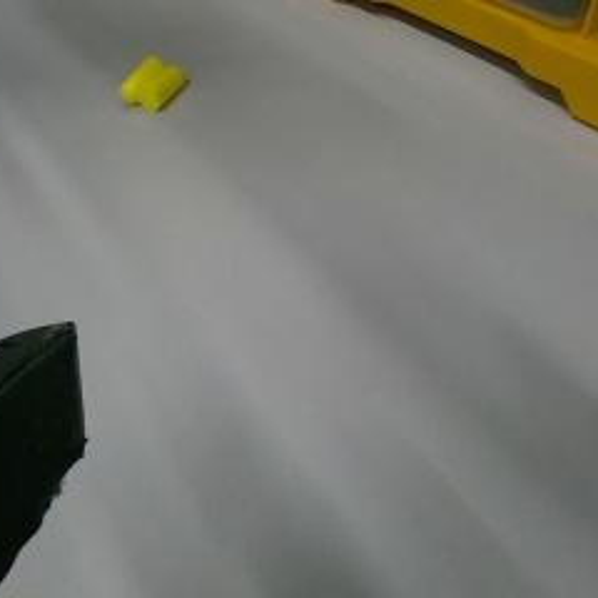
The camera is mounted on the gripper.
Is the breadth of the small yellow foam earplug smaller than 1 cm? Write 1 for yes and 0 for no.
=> 0
